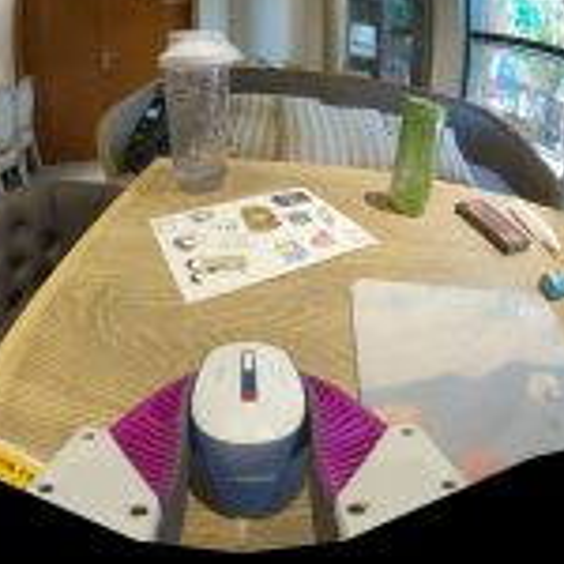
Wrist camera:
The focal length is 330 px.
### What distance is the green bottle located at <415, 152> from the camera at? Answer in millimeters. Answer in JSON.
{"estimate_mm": 374}

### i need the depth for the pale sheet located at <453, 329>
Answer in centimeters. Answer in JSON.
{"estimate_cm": 26.4}

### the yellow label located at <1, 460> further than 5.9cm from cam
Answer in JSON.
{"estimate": true}

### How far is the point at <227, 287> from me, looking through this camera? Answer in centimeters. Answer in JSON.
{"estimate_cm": 28.8}

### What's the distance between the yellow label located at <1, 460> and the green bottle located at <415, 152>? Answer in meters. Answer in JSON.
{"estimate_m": 0.519}

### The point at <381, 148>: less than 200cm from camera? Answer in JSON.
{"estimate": true}

